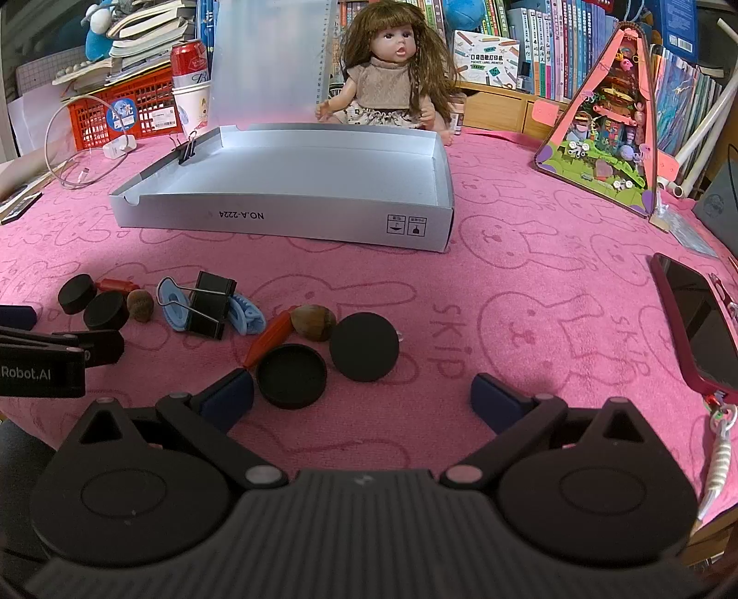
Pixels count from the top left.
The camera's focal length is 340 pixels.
**Question:** How far is it from the spot at column 330, row 436 over to the spot at column 271, row 287, in metres? A rough figure will do. Answer in a sentence.
**Answer:** From the spot at column 330, row 436 to the spot at column 271, row 287 it is 0.11 metres.

**Question:** How far is it from the spot at column 353, row 407 over to the spot at column 149, row 57, in metres? A rough figure will do. Answer in a sentence.
**Answer:** From the spot at column 353, row 407 to the spot at column 149, row 57 it is 0.72 metres.

**Question:** How far is it from the spot at column 245, row 163 over to the spot at column 592, row 181, in metres? A rough figure will do. Answer in a sentence.
**Answer:** From the spot at column 245, row 163 to the spot at column 592, row 181 it is 0.45 metres.

**Question:** Determine whether the spot at column 353, row 407 is positioned at a distance of less than 0.069 metres from the camera. (yes/no)
**Answer:** no

**Question:** Between the spot at column 260, row 271 and the spot at column 245, row 163, how much farther out is the latter, in metres? A rough figure will do. Answer in a sentence.
**Answer:** Along the optical axis, the spot at column 245, row 163 is offset behind the spot at column 260, row 271 by 0.15 metres.

**Question:** How far is the spot at column 149, row 57 from me, looking through this camera, in metres? A rough figure will do. Answer in a sentence.
**Answer:** In this image, the depth of the spot at column 149, row 57 is roughly 0.45 metres.

